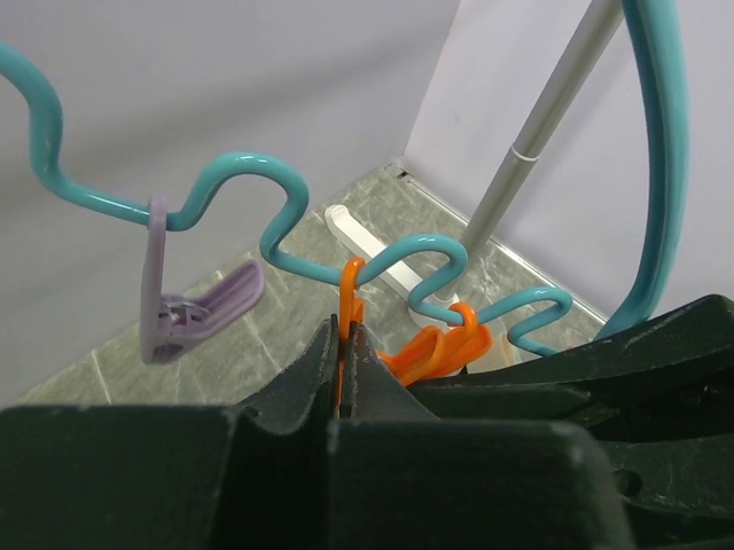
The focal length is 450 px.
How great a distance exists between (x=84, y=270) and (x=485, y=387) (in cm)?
34.5

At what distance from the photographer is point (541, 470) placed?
3.1 centimetres

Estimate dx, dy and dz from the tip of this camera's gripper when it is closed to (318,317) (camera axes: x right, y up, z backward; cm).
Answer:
(-4.8, -2.8, -36.3)

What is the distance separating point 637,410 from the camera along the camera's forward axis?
0.156 meters

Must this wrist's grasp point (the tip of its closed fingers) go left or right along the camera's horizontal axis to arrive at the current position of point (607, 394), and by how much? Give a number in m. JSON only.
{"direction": "right", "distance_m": 0.089}

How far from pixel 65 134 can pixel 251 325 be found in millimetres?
256

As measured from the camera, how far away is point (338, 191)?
2.134 ft

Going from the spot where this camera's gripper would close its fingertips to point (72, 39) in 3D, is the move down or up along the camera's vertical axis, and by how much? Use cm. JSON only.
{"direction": "up", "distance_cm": 15.4}

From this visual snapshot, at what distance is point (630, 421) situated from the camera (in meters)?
0.157

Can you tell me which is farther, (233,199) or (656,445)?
(233,199)

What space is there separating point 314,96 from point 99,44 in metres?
0.231

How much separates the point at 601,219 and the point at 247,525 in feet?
2.186

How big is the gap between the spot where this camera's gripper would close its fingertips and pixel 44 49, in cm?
24.5

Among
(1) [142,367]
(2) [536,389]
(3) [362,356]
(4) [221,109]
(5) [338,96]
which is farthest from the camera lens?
(5) [338,96]

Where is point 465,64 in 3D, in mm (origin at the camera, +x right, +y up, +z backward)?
(137, 293, -613)

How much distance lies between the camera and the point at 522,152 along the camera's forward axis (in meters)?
0.348

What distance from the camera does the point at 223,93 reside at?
14.43 inches

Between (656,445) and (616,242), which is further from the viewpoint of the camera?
(616,242)

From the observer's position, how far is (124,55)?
28.3 cm

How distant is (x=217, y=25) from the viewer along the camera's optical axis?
1.059 feet

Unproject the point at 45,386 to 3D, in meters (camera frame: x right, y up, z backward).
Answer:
(-0.287, -0.098, -0.397)

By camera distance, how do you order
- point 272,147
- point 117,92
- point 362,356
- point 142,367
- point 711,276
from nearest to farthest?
1. point 362,356
2. point 117,92
3. point 142,367
4. point 272,147
5. point 711,276

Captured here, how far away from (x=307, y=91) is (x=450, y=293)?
0.875 ft

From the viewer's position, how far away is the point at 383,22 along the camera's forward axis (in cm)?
47.9

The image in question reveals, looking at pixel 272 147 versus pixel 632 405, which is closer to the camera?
pixel 632 405

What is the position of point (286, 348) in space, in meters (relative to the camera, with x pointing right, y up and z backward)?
(-0.084, -0.076, -0.478)

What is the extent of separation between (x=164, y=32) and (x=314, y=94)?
189 mm
